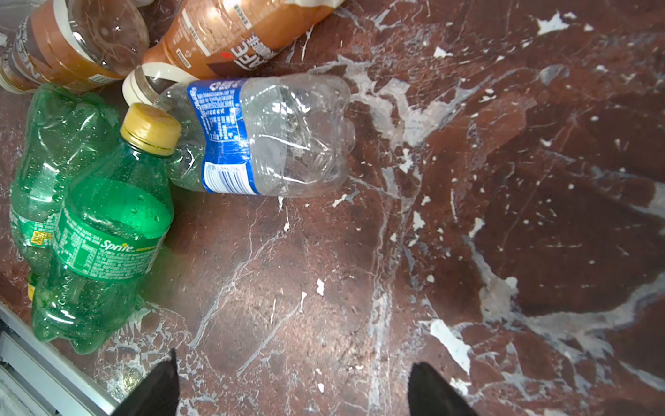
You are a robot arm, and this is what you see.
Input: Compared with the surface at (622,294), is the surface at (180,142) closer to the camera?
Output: No
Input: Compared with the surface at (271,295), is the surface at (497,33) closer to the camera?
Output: Yes
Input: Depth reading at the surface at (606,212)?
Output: Roughly 0.164 m
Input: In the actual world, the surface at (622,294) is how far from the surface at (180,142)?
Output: Roughly 0.239 m
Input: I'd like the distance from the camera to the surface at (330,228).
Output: Roughly 0.195 m
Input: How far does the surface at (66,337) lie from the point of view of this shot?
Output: Roughly 0.182 m
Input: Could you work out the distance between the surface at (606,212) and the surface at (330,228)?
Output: Roughly 0.130 m
